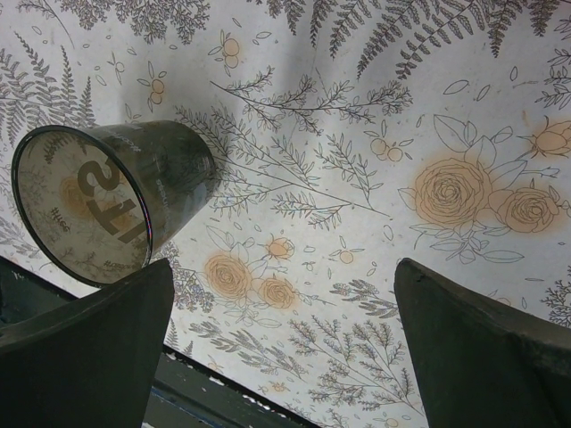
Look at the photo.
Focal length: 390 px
Prompt: Using depth, how far is the surface at (476, 194) from the surface at (500, 331)? Answer in a sentence.
Response: I'd say 15.5 cm.

Prompt: Can you tell if the surface at (402, 269) is closer to the camera than the surface at (128, 98)? Write 1 for yes and 0 for no.
Response: 1

Prompt: For the surface at (39, 206) and the surface at (500, 331), whose distance to the camera is larger? Answer in a sentence.
Response: The farther one is the surface at (39, 206).

Prompt: Given 50 cm, is the surface at (177, 405) nearer the camera than that? Write 1 for yes and 0 for no.
Response: 1

Prompt: depth of the surface at (476, 194)
Tell me briefly.
Response: Looks like 21.5 cm.

Prompt: What depth does the camera see the surface at (151, 187) at? Answer in a sentence.
Response: I'd say 18.4 cm.

Prompt: I want to know how far the surface at (128, 98) is from the surface at (177, 405). Tell me briefly.
Response: Just about 30.0 cm.

